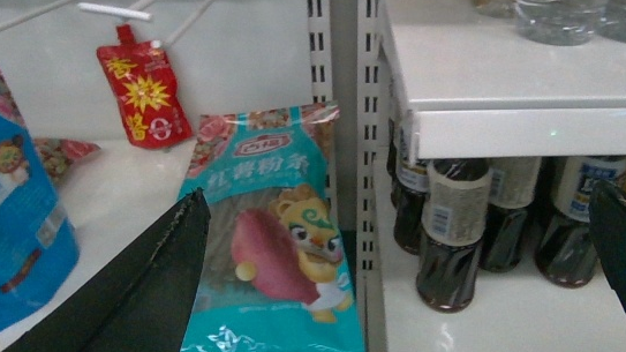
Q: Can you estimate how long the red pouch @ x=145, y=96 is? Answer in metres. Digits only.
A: 0.176
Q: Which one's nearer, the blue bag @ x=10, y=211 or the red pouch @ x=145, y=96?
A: blue bag
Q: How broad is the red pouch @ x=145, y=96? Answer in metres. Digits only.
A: 0.086
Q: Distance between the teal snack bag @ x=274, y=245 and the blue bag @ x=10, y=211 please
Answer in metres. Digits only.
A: 0.240
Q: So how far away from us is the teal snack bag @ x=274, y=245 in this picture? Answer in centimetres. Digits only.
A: 44.1
